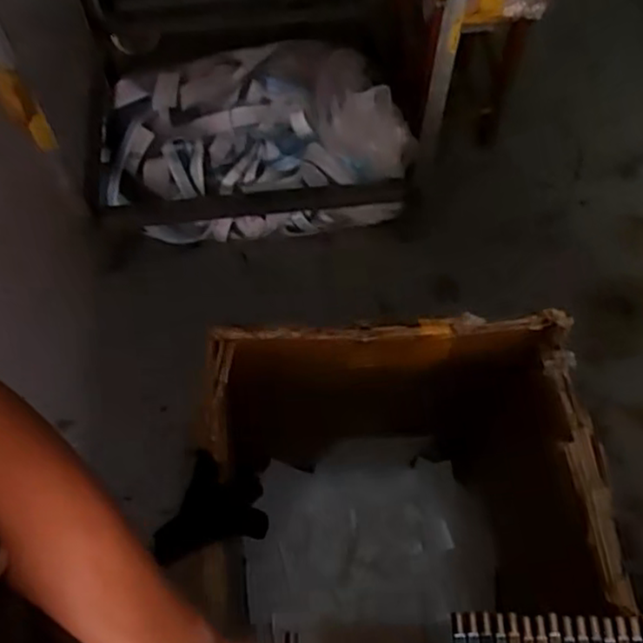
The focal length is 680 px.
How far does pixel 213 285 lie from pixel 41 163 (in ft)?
1.43

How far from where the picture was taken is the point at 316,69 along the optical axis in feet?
4.71

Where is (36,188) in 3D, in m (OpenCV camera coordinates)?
(-0.593, -0.275, 1.422)

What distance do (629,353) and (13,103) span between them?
128.2cm

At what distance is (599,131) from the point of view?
5.363 ft

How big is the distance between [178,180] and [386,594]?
95.8cm

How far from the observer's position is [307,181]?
144.5cm

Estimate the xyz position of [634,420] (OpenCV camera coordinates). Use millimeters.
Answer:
(634, 200, 1386)

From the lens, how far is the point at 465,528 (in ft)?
3.90

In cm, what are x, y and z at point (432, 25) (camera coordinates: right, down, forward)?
(20.8, -55.5, 128.5)

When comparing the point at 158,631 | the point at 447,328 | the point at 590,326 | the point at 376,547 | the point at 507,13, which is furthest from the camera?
the point at 590,326

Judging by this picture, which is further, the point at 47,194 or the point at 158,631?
the point at 47,194

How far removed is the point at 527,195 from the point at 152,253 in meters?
0.86

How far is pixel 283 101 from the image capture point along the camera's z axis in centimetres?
144.8

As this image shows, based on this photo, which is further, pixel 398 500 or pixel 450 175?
pixel 450 175

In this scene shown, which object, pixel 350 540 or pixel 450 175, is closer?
pixel 350 540

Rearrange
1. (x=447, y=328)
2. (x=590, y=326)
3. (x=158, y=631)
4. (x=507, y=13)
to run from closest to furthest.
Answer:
1. (x=158, y=631)
2. (x=447, y=328)
3. (x=507, y=13)
4. (x=590, y=326)

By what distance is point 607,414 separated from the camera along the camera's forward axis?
4.539ft

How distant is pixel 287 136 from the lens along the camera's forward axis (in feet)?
4.91

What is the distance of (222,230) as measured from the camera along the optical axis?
1.52m

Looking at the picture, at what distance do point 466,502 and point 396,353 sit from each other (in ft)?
1.69

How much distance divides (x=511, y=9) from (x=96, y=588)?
129.7 cm

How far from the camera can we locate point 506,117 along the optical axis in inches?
62.74
